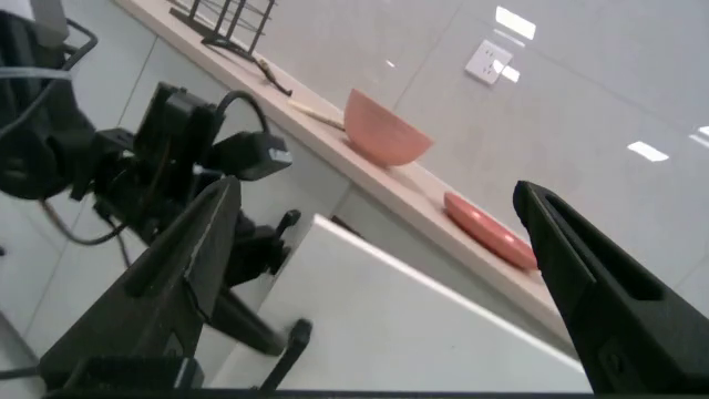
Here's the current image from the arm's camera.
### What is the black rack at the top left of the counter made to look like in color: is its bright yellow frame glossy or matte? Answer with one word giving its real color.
Black

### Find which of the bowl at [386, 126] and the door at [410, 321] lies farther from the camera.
The bowl

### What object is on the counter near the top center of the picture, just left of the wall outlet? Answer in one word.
Bowl

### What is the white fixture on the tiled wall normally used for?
It is used to plug in electrical devices for power.

